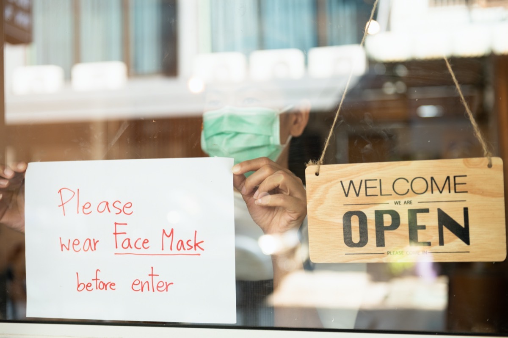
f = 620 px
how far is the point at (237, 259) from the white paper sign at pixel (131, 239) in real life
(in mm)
153 mm.

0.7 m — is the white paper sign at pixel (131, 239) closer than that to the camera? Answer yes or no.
No.

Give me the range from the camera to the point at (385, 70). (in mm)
865 mm.

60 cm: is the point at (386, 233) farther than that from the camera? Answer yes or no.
Yes.

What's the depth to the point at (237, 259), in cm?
87.0 cm.

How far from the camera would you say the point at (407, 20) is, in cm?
86.5 cm.

